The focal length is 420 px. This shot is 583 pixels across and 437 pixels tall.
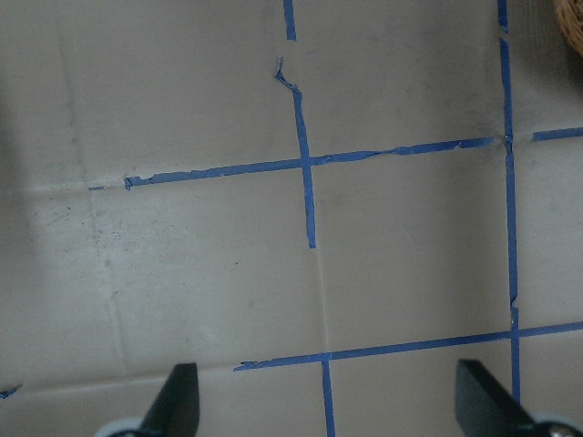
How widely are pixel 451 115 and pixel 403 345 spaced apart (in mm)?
282

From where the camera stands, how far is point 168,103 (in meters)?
0.470

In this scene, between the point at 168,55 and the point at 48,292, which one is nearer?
the point at 168,55

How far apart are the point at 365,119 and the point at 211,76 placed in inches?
7.06

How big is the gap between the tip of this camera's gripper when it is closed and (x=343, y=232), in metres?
0.343

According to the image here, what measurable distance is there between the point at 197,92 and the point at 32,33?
0.617 feet

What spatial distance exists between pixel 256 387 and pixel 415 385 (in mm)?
200

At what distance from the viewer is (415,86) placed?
0.475m

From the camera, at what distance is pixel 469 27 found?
46.8 cm

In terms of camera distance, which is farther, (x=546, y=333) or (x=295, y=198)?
(x=546, y=333)

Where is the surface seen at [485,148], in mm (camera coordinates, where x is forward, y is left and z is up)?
(488, -219, 77)

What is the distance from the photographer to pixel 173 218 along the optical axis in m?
0.489

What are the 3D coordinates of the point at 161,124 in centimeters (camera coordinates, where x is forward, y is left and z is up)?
(47.3, 15.2, 10.3)

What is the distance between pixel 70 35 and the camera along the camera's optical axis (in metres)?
0.457

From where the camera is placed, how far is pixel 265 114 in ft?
1.559

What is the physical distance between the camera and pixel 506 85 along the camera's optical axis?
0.478 meters

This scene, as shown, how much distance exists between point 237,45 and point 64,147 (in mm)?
225

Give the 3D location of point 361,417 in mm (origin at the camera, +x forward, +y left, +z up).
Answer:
(532, -81, -256)

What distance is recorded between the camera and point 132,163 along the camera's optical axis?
1.571ft

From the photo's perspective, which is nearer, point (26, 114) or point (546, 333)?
point (26, 114)

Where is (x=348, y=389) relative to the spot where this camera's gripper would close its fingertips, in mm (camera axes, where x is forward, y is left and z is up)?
(367, -53, -157)

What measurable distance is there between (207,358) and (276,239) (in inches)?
6.71

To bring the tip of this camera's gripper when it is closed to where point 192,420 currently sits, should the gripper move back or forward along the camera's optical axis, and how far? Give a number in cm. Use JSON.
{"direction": "back", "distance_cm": 2.3}

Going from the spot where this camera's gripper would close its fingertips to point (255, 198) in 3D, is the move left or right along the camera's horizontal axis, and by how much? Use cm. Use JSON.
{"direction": "left", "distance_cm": 5.9}

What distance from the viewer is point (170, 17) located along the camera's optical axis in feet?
1.502
